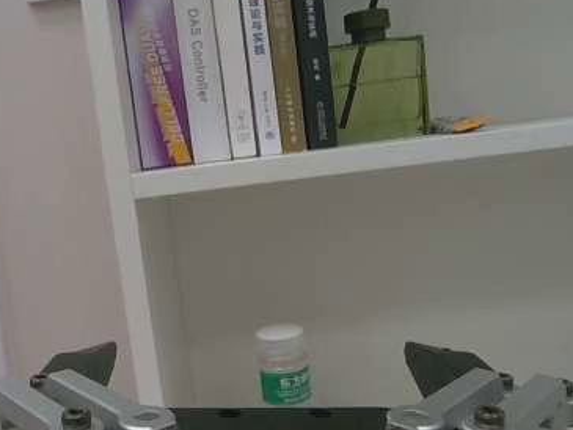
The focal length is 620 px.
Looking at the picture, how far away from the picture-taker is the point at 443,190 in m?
0.710

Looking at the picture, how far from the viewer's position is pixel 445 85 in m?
0.697

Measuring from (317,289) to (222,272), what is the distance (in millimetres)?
111

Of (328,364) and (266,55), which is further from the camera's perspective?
(328,364)

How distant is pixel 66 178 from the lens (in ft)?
2.215

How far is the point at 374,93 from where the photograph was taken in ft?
1.848

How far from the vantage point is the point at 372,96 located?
56.4 cm

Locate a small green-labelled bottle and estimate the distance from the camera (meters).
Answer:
[283, 366], 0.494 meters

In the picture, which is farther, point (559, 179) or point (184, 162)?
point (559, 179)

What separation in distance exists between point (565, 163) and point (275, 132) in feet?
1.285

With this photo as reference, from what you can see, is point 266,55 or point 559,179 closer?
point 266,55

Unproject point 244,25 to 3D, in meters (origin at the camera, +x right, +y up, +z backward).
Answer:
(-0.034, 0.150, -0.488)

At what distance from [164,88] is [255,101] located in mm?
74

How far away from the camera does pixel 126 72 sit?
476mm

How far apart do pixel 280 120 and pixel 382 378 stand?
1.225 feet

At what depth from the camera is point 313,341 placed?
0.715m

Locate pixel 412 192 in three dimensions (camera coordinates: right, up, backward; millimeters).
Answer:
(139, 26, -707)

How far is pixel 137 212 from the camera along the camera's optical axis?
17.60 inches
